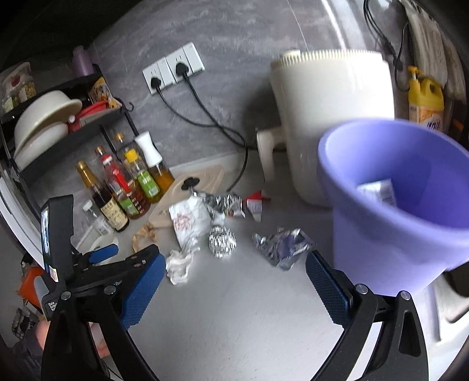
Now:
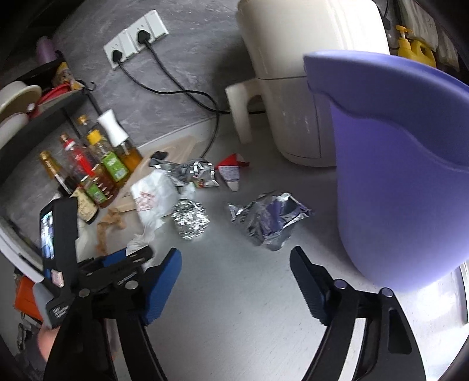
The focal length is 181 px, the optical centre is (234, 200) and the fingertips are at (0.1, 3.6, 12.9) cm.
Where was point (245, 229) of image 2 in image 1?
[265, 254]
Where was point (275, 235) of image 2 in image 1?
[286, 259]
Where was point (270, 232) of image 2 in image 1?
[283, 257]
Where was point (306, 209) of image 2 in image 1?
[311, 241]
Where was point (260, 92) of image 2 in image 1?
[285, 140]
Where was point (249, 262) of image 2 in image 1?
[266, 278]
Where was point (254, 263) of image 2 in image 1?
[269, 279]
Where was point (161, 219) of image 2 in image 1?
[195, 238]
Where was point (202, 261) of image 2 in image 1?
[230, 275]
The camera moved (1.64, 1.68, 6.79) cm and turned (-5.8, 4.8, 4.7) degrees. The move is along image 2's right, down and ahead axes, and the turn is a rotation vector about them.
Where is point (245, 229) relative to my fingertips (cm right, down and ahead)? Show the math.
Same point in image 1: (265, 254)
Lens distortion: small
Without the rotation = (265, 254) rotated by (5.8, -4.8, -4.7) degrees = (252, 232)
Shift in x = 252 - 245 = 7 px, too small to triangulate
Depth: about 16.7 cm
Right of the camera = (x - centre x) * depth / focal length = (245 - 234) * 16.7 / 181 = 1.0 cm
Down from the camera = (y - centre y) * depth / focal length = (229 - 200) * 16.7 / 181 = 2.7 cm
From the fingertips = (right, down, depth) - fingertips = (1.0, 2.7, 16.7) - (0.1, 3.6, 12.9) = (0.9, -0.9, 3.8) cm
Would the fingertips close on that exact spot? no
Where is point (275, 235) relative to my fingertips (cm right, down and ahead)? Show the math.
Same point in image 1: (286, 259)
Lens distortion: small
Without the rotation = (286, 259) rotated by (5.8, -4.8, -4.7) degrees = (273, 235)
Shift in x = 273 - 275 = -2 px, too small to triangulate
Depth: about 16.6 cm
Right of the camera: about 3.9 cm
Down from the camera: about 3.3 cm
From the fingertips = (right, down, depth) - fingertips = (3.9, 3.3, 16.6) - (0.1, 3.6, 12.9) = (3.8, -0.3, 3.7) cm
Would the fingertips close on that exact spot? no
